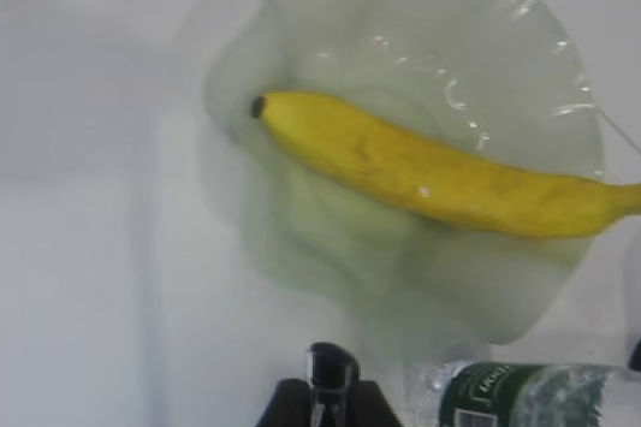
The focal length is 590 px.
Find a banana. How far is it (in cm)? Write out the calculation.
Position in the image: (410, 171)
Edges: (267, 129), (621, 218)
Span in pixels = √((621 - 267)² + (218 - 129)²) = 365 px
True span ≈ 17.7 cm
Distance = focal length × true span / span in pixels = 590 × 17.7 / 365 = 28.6 cm
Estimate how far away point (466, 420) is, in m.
0.275
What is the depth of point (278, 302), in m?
0.303
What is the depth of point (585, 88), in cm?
32.8
